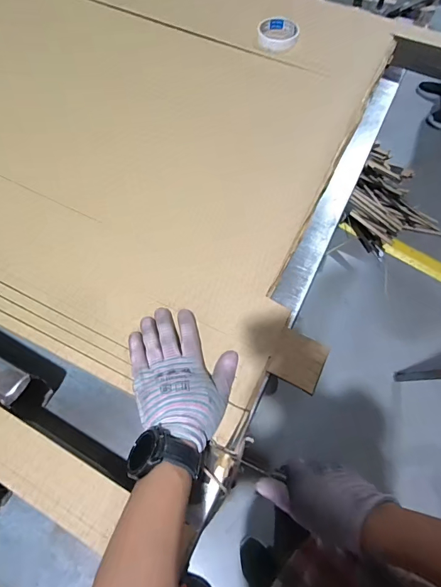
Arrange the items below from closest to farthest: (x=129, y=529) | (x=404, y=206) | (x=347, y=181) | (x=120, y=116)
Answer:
(x=129, y=529)
(x=120, y=116)
(x=347, y=181)
(x=404, y=206)

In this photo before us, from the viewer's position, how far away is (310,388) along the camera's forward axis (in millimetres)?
490

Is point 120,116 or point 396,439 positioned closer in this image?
point 120,116

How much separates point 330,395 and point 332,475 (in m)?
1.01

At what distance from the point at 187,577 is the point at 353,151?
0.79 m

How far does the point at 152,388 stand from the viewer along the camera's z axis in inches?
16.04

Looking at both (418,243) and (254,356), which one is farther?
(418,243)

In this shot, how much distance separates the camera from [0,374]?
1.360 feet

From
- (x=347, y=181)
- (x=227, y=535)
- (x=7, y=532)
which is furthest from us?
(x=227, y=535)

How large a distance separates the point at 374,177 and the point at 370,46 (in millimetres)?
987

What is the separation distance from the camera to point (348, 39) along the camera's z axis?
725 mm

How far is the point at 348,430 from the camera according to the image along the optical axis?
128.1 cm

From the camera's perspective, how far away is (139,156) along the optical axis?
2.092 feet

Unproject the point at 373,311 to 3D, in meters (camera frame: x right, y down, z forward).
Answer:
(0.615, 0.071, 1.442)

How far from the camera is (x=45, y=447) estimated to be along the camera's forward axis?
39.5cm

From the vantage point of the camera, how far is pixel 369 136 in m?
0.73

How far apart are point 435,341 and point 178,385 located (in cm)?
129.1

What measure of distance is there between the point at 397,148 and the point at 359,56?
1679 mm

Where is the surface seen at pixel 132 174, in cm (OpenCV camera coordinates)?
(-15.3, -20.7, 62.2)

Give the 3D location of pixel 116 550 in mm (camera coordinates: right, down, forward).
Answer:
(-81, 199, 279)

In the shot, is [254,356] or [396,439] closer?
[254,356]

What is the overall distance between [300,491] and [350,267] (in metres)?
1.30

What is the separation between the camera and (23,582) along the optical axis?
390 millimetres
